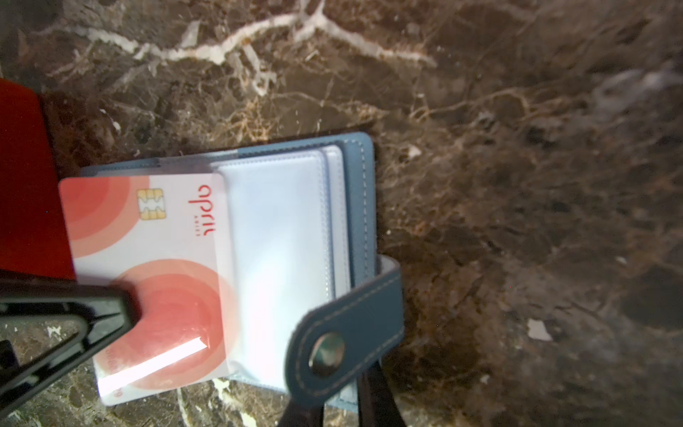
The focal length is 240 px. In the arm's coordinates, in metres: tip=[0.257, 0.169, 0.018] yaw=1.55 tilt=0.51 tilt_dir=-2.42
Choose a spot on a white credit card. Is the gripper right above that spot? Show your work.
White credit card: at (155, 237)
Going straight down, the gripper lands at: (342, 346)
Offset right in the picture: about -0.068 m
Offset up in the picture: about 0.045 m
Picture right, in the arm's axes = (cos(yaw), sin(yaw)) = (cos(1.55), sin(1.55)) = (0.021, 1.000)
Picture up, in the arm's axes = (-sin(yaw), cos(yaw)) = (-1.000, 0.021)
Move = offset right * picture right + offset up * picture up = -0.068 * (0.021, 1.000) + 0.045 * (-1.000, 0.021) = (-0.046, -0.067) m
New position = tip + move = (0.257, 0.169) + (-0.046, -0.067) = (0.211, 0.102) m
Distance to move = sqrt((-0.046)^2 + (-0.067)^2) = 0.081 m
Lined up (within 0.02 m)? 0.081 >= 0.02, so no
